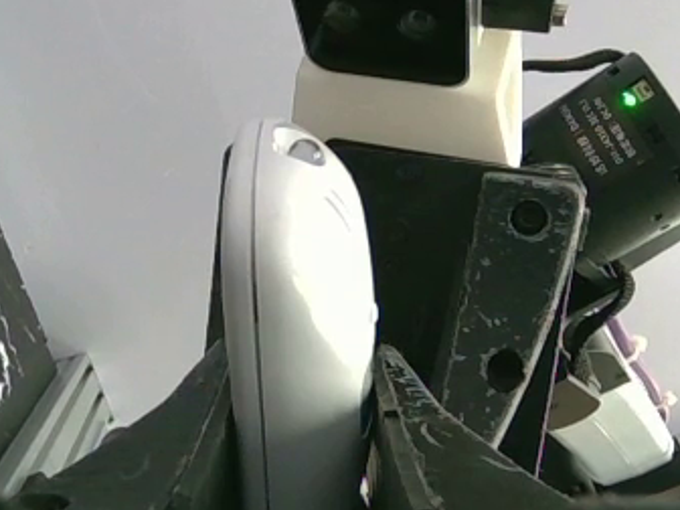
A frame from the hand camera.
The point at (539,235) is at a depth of 17.1 cm.
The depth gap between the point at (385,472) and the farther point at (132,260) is 66.1 cm.
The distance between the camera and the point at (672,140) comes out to 23.7 cm.
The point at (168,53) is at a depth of 70.3 cm.
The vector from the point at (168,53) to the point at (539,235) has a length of 59.4 cm.
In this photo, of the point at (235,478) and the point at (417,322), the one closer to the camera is the point at (235,478).
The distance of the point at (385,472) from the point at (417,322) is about 10.5 cm.
